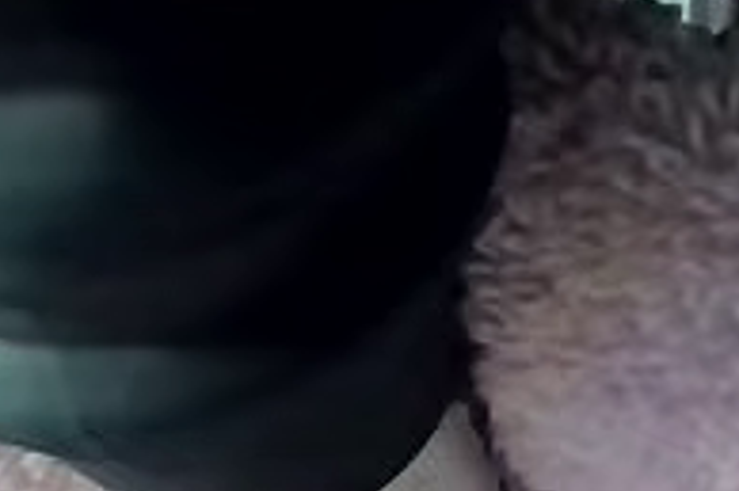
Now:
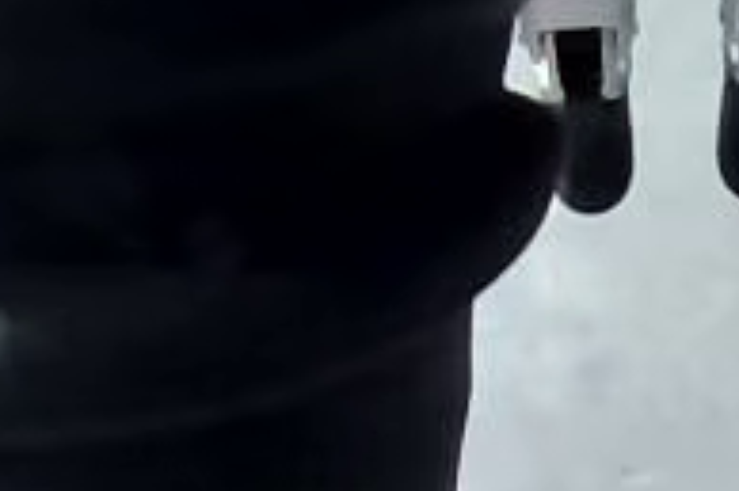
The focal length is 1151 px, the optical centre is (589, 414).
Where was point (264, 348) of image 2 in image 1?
on the gripper
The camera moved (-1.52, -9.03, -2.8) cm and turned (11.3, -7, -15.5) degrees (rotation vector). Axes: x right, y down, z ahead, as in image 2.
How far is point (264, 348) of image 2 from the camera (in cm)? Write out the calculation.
Same point in image 1: it moves with the camera, so can't triangulate
Depth by eye ≈ 5.2 cm
